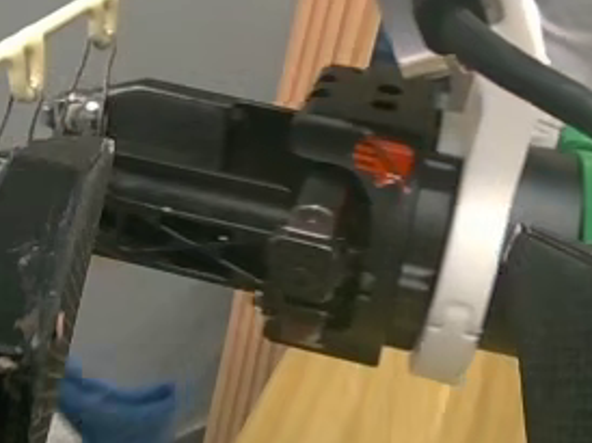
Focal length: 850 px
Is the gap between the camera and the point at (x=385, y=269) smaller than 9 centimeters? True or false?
false
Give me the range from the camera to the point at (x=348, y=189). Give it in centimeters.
16.1
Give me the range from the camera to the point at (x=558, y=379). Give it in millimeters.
91
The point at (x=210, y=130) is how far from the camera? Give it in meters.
0.175
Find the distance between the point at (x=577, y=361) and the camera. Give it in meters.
0.087
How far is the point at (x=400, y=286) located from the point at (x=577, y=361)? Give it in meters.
0.075
